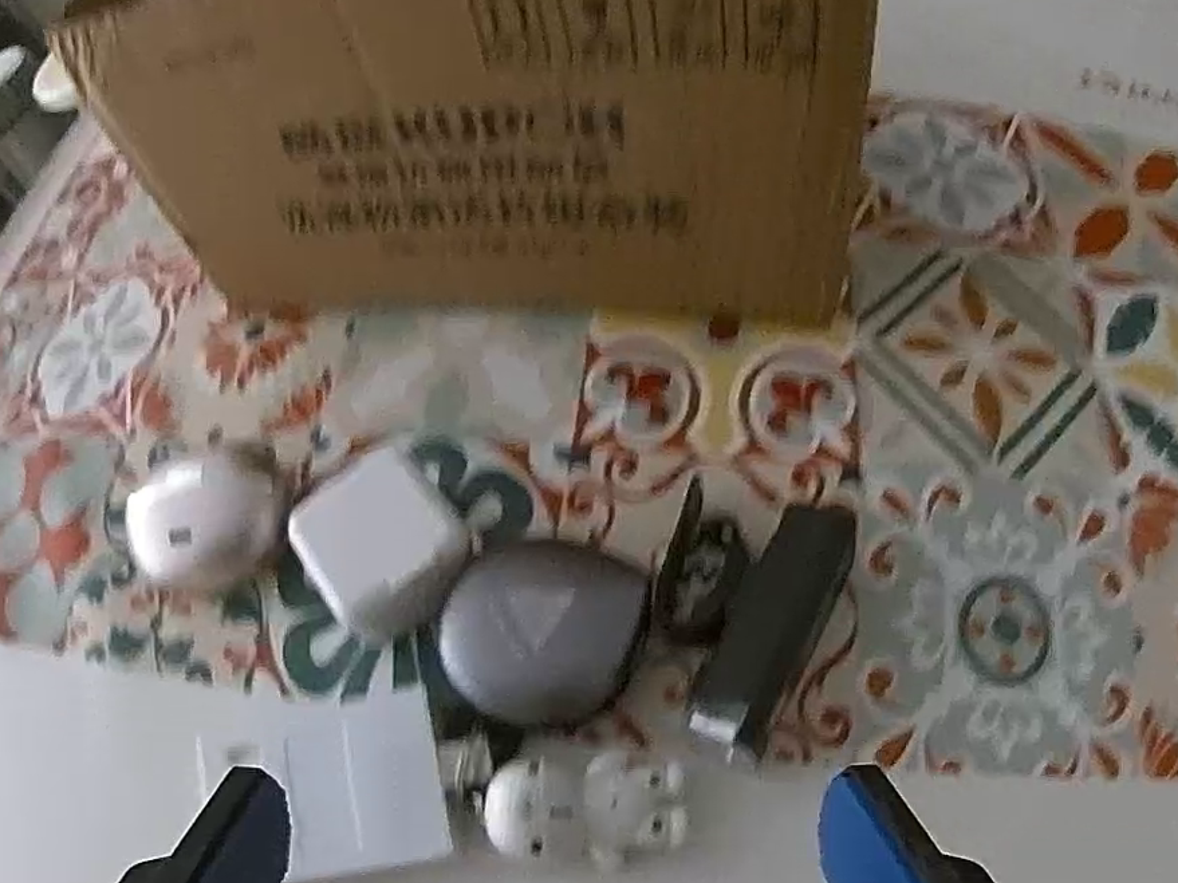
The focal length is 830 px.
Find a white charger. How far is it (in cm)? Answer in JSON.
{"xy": [378, 543], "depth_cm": 22.8}
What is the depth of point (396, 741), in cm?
21.8
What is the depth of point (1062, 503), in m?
0.227
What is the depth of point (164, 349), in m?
0.320
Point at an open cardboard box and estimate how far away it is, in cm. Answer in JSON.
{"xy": [524, 107], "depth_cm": 19.5}
